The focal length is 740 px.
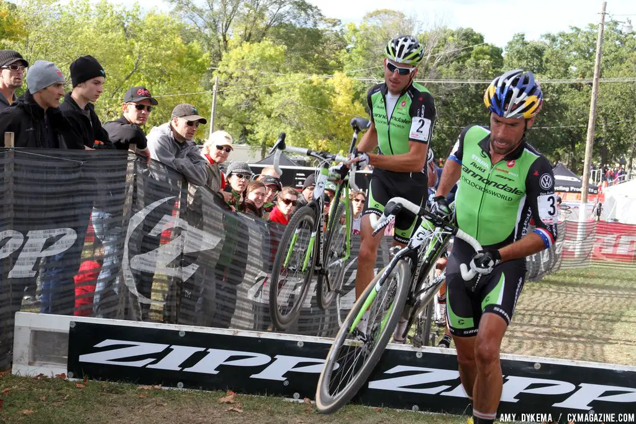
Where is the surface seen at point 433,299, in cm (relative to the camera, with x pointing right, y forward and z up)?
(133, 845, -100)

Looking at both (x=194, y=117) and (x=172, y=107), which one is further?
(x=172, y=107)

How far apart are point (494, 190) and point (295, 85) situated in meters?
51.9

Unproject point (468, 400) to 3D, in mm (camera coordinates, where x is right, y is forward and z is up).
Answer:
(1238, 6055, -1550)

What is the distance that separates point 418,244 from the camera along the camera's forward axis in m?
5.51

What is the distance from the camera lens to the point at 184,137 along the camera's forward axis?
325 inches

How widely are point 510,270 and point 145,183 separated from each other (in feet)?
12.2

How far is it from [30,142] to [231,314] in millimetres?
2720

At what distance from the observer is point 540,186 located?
16.8ft

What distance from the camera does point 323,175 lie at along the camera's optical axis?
640 centimetres

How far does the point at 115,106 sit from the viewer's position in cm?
4803

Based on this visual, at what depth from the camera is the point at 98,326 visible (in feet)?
20.2

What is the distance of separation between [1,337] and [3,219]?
3.24 feet

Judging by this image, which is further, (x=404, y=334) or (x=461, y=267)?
(x=404, y=334)

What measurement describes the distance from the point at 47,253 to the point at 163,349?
1.33 m

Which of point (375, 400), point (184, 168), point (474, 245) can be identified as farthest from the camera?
point (184, 168)

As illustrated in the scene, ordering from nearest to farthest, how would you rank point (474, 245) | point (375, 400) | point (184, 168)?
point (474, 245) → point (375, 400) → point (184, 168)

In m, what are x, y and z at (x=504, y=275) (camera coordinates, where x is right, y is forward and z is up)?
(1.32, 5.21, -0.45)

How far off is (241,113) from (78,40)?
49.6 ft

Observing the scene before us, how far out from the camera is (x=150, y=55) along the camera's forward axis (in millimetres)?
50906

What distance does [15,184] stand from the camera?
625 cm

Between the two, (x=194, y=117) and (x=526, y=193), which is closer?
(x=526, y=193)

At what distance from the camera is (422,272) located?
228 inches
